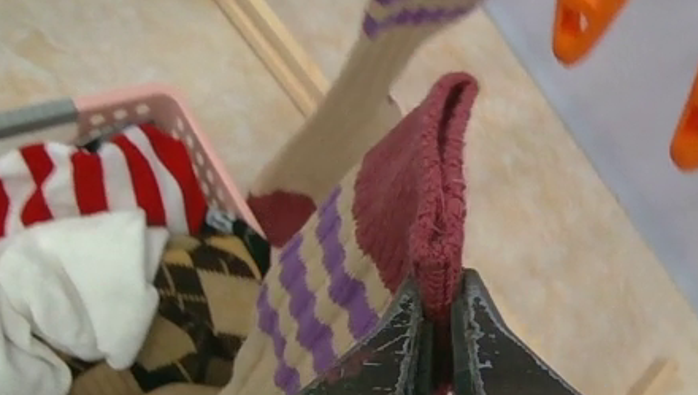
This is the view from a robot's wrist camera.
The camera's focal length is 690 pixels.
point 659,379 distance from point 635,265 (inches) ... 5.2
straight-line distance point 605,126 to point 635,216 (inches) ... 4.2
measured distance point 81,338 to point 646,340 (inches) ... 19.3
